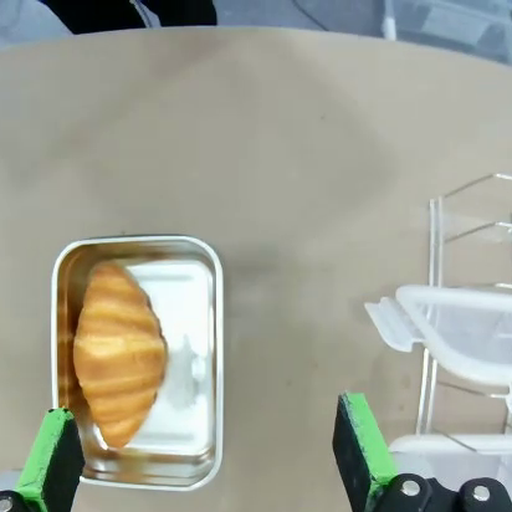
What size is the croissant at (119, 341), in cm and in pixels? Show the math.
Actual span ≈ 14.6 cm
Endpoints: (119, 266), (119, 448)
Span in pixels = 448 - 266 = 182 px
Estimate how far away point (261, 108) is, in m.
0.362
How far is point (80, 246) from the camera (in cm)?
32.4
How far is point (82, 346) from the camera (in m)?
0.329
